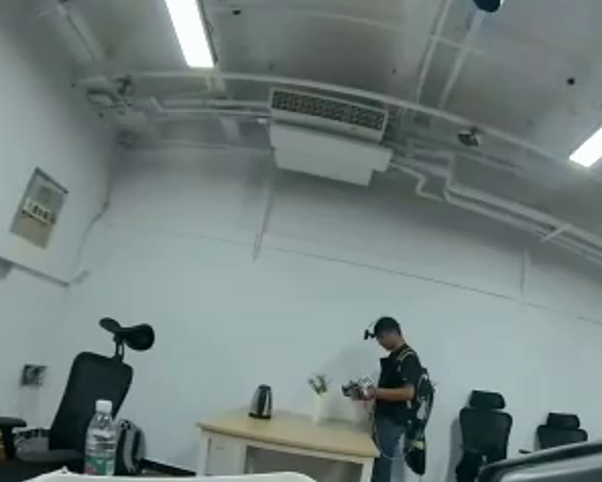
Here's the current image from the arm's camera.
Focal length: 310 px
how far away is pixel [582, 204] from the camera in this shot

I'd estimate 2.583 m.

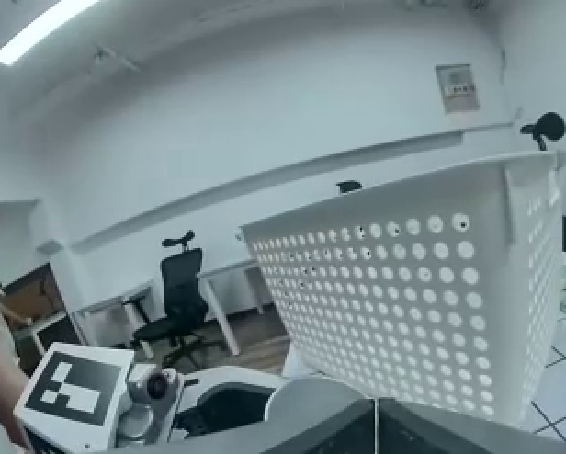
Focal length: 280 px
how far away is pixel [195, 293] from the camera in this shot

I'd estimate 2.605 m.

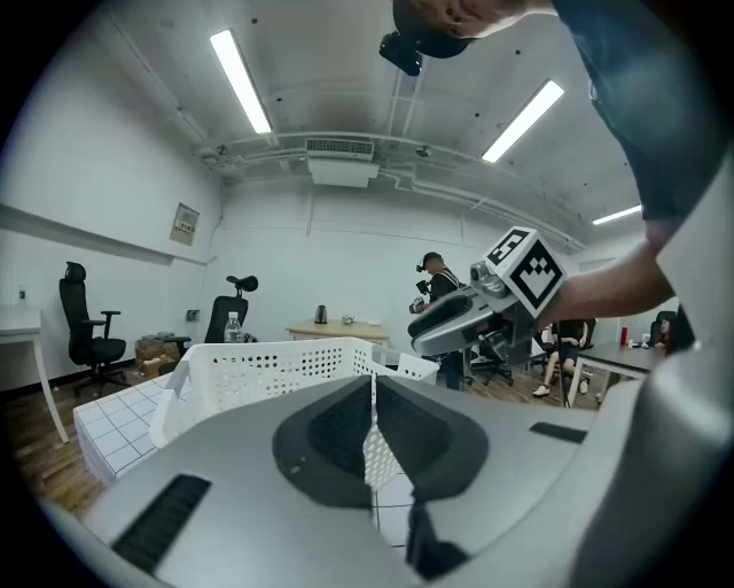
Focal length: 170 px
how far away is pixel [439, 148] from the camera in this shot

I'd estimate 1.698 m.

